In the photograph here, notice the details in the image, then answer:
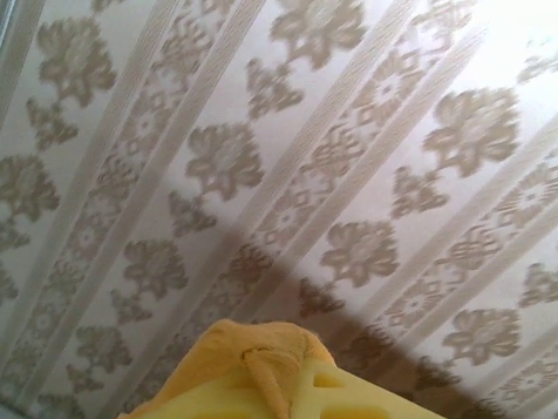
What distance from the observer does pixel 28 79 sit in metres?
0.37

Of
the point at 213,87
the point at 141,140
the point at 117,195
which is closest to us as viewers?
the point at 213,87

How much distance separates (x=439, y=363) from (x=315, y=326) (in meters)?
0.12

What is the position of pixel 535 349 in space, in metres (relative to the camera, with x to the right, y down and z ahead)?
(0.234, 0.128, 0.414)

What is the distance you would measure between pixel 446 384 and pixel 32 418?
19.45 inches

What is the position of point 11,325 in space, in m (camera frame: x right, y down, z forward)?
(-0.300, 0.130, 0.503)

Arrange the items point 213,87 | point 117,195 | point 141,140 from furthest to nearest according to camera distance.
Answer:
1. point 117,195
2. point 141,140
3. point 213,87

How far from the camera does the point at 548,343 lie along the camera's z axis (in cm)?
41.0

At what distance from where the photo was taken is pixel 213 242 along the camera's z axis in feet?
1.37

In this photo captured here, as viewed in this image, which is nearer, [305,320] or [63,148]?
[63,148]

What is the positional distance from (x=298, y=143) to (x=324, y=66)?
0.06 meters

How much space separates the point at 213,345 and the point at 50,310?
458 mm

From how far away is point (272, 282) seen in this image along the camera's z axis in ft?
1.40

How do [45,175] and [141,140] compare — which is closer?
[141,140]

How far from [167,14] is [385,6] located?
0.516 feet

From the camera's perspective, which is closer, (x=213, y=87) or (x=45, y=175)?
(x=213, y=87)

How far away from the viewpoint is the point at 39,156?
1.328 feet

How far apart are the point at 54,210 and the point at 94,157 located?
7.5 cm

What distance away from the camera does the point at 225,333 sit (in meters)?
0.10

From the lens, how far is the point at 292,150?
368mm

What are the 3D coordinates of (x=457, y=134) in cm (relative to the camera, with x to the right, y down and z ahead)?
(13.4, -5.6, 34.3)

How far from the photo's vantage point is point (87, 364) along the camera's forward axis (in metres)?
0.51

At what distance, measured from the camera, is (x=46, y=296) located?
0.48 meters
